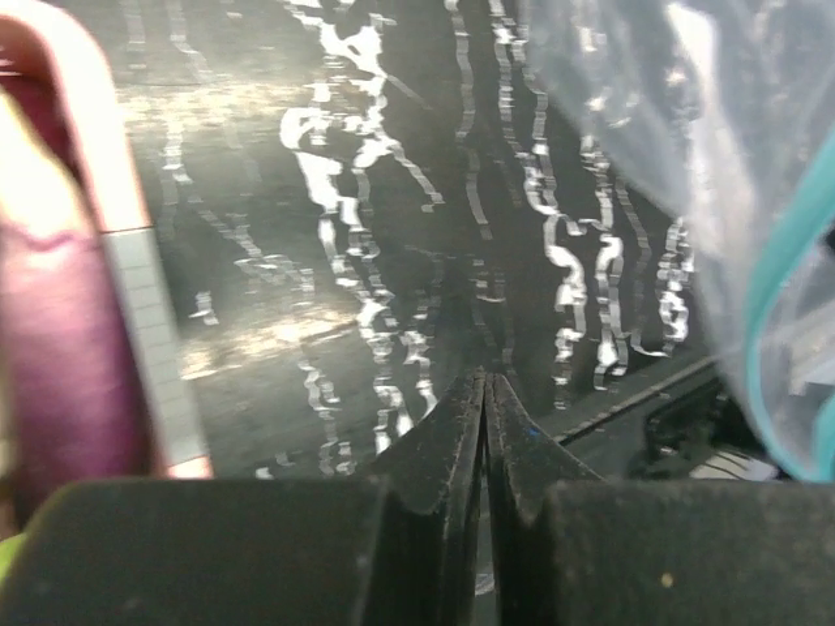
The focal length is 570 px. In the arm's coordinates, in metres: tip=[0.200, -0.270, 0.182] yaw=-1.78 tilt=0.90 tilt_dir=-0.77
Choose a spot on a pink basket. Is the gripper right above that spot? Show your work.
Pink basket: pixel (15, 38)
Spot straight below the gripper: (301, 311)
Error right in the image ~ -0.097 m
Error up in the image ~ 0.094 m
Image right, in the arm's axes = (cos(yaw), sin(yaw)) = (cos(-1.78), sin(-1.78)) = (-0.208, -0.978)
Image up, in the arm's axes = (-sin(yaw), cos(yaw)) = (0.978, -0.208)
Move = error right * image right + error up * image up = -0.097 * (-0.208, -0.978) + 0.094 * (0.978, -0.208) = (0.112, 0.075) m
Goal = tip + move = (0.200, -0.270) + (0.112, 0.075) = (0.312, -0.195) m
Distance to move = sqrt(0.112**2 + 0.075**2) = 0.135 m
Lined up (within 0.02 m)? 0.135 >= 0.02, so no
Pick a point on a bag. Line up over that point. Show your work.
Bag: pixel (726, 98)
Spot straight below the gripper: (301, 311)
Error right in the image ~ 0.338 m
Error up in the image ~ 0.148 m
Image right, in the arm's axes = (cos(yaw), sin(yaw)) = (cos(-1.78), sin(-1.78)) = (-0.208, -0.978)
Image up, in the arm's axes = (-sin(yaw), cos(yaw)) = (0.978, -0.208)
Move = error right * image right + error up * image up = 0.338 * (-0.208, -0.978) + 0.148 * (0.978, -0.208) = (0.074, -0.361) m
Goal = tip + move = (0.200, -0.270) + (0.074, -0.361) = (0.274, -0.631) m
Distance to move = sqrt(0.074**2 + (-0.361)**2) = 0.369 m
Lined up already (within 0.02 m)? 0.369 >= 0.02, so no
